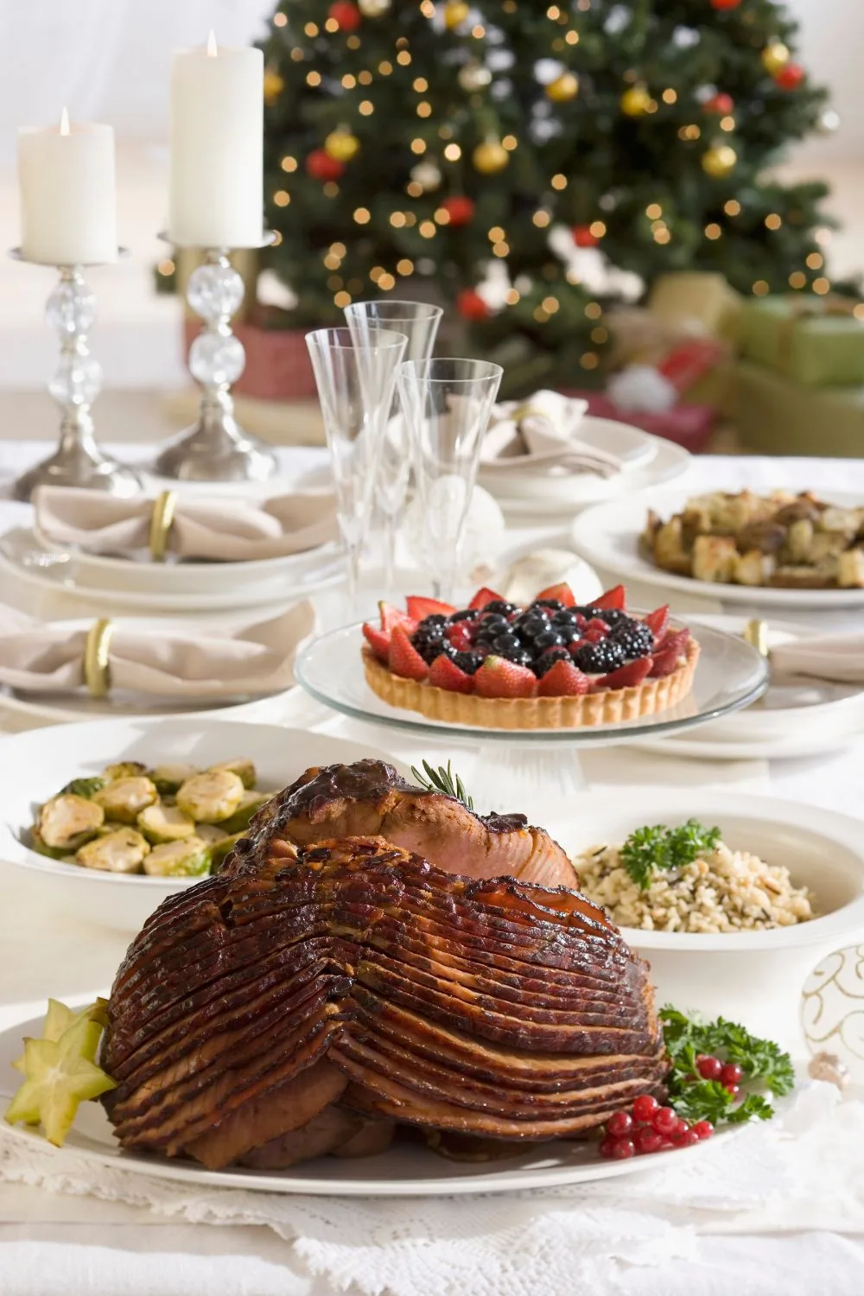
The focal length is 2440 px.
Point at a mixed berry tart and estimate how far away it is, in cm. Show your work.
Pixel: (529, 660)
Endpoints: (363, 657), (695, 663)
Apparent size = sqrt((695 - 363)^2 + (663 - 657)^2) = 332 px
Actual size ≈ 21.3 cm
Depth = focal length * actual size / apparent size = 2440 * 21.3 / 332 = 156.5 cm
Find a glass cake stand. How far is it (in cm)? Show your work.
Pixel: (536, 749)
Endpoints: (311, 695), (765, 687)
Apparent size = sqrt((765 - 311)^2 + (695 - 687)^2) = 454 px
Actual size ≈ 29.2 cm
Depth = focal length * actual size / apparent size = 2440 * 29.2 / 454 = 156.9 cm
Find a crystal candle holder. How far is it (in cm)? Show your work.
Pixel: (74, 399)
Endpoints: (69, 267), (79, 485)
Apparent size = sqrt((79 - 69)^2 + (485 - 267)^2) = 218 px
Actual size ≈ 19.9 cm
Depth = focal length * actual size / apparent size = 2440 * 19.9 / 218 = 222.7 cm
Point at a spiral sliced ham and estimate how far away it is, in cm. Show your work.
Pixel: (370, 1000)
Endpoints: (109, 1007), (649, 992)
Apparent size = sqrt((649 - 109)^2 + (1007 - 992)^2) = 540 px
Actual size ≈ 26.7 cm
Depth = focal length * actual size / apparent size = 2440 * 26.7 / 540 = 120.6 cm
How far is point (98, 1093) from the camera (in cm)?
122.2
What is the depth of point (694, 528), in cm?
204.6
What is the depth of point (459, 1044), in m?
1.185
